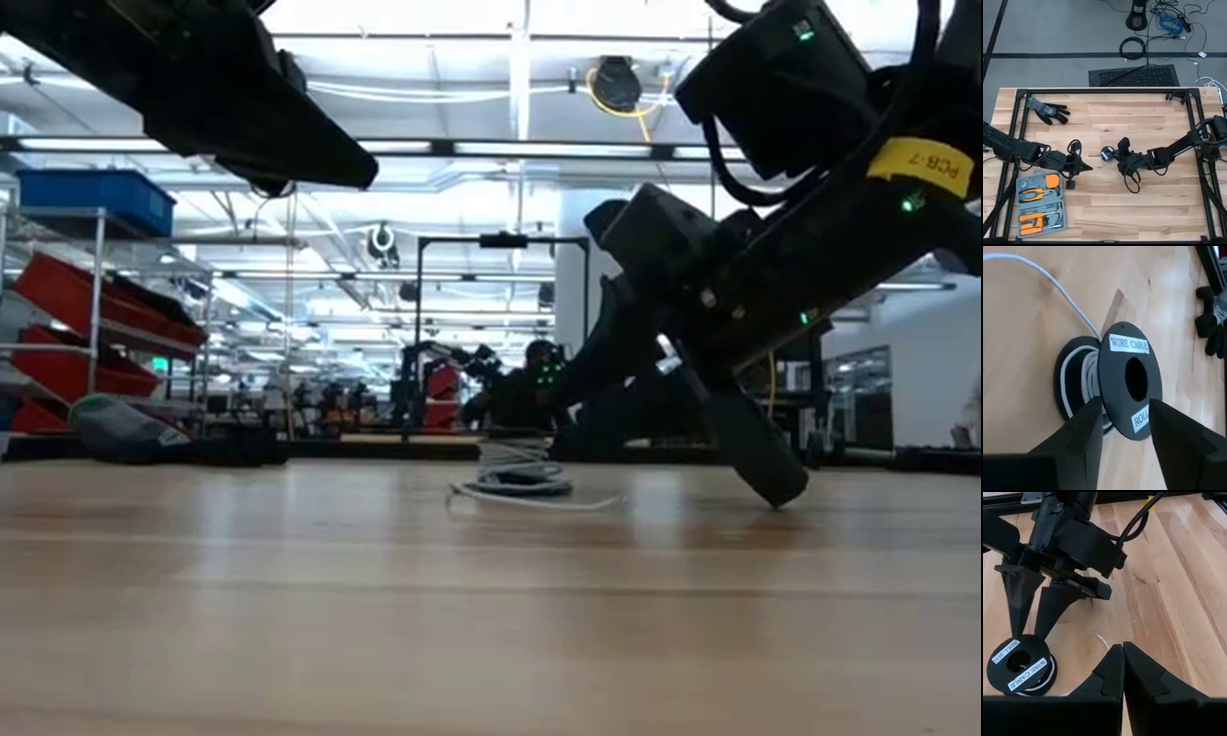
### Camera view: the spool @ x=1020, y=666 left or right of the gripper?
Going by the photo, left.

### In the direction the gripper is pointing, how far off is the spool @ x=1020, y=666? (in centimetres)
The spool @ x=1020, y=666 is 10.9 centimetres ahead.

